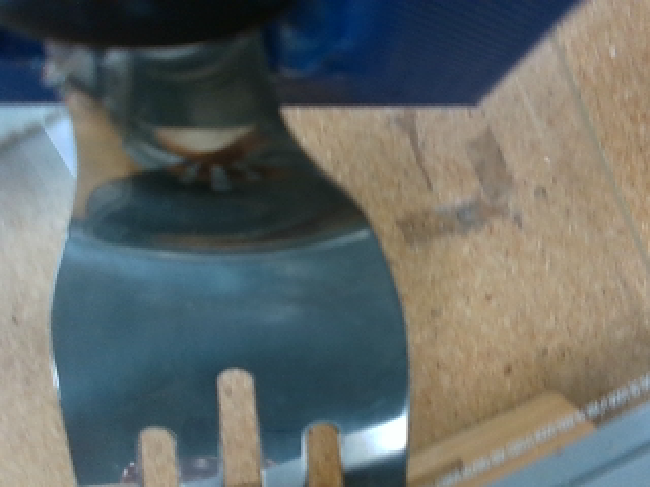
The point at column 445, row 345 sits 9.0 inches from the camera.
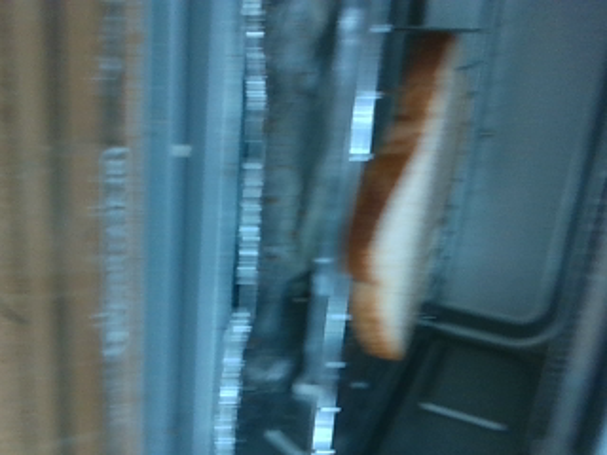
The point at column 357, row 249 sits 6.7 inches from the camera.
